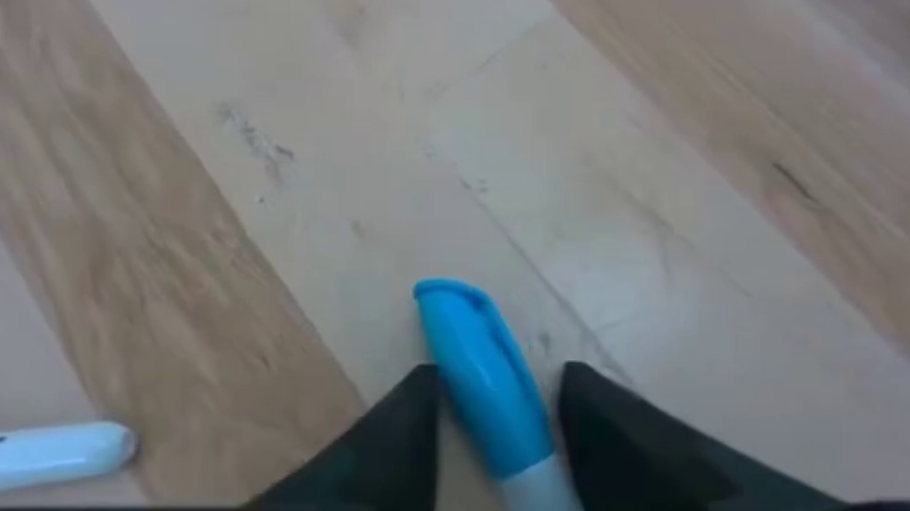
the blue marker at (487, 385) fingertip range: 2.3 centimeters
